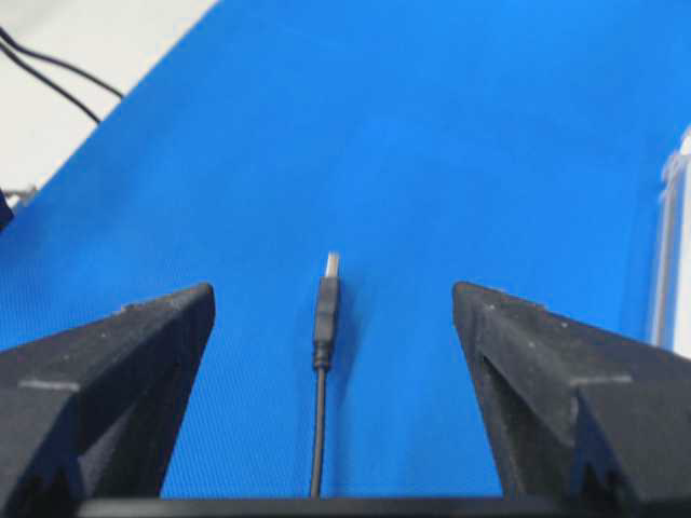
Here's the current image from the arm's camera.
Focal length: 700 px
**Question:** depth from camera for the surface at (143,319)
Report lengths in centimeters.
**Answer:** Roughly 11.6 cm.

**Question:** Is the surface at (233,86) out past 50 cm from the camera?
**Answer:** No.

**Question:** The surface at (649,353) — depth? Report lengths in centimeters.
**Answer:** Roughly 9.6 cm.

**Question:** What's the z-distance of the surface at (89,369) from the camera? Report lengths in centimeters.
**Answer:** Roughly 9.1 cm.

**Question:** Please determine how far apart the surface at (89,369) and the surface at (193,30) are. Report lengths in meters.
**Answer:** Roughly 0.315 m.

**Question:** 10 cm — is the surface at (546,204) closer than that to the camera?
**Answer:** No.

